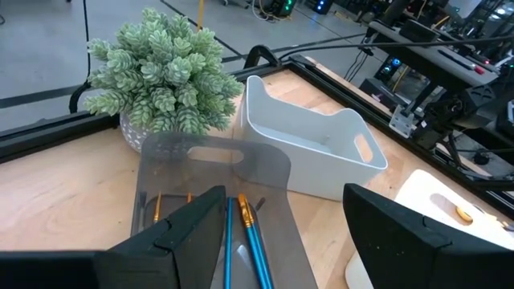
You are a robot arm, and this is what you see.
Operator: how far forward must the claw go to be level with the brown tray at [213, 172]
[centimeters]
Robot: 15.4
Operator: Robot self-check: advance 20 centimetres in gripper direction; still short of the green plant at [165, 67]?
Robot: no
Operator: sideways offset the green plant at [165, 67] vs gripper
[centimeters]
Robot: left by 9.3
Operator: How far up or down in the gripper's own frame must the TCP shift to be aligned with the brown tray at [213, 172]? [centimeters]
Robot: down by 6.4
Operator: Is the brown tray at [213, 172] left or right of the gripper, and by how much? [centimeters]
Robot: left by 5.9
